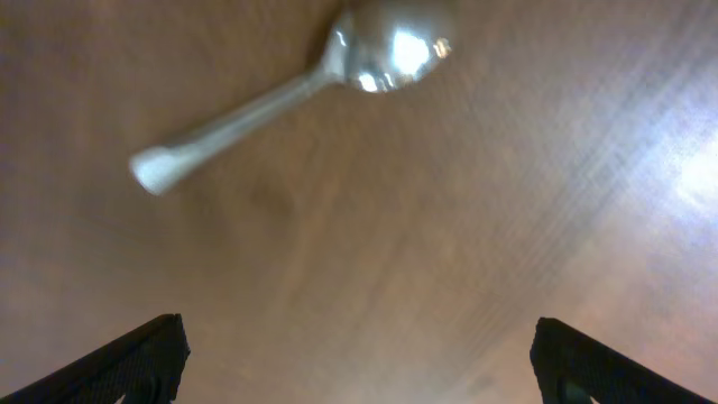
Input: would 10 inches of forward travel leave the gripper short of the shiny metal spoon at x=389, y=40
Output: nope
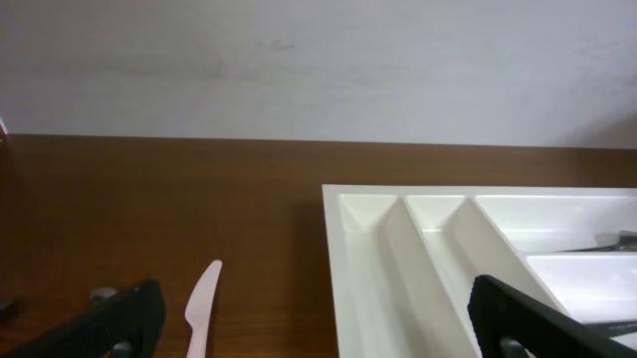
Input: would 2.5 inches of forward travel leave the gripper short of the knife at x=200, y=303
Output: yep
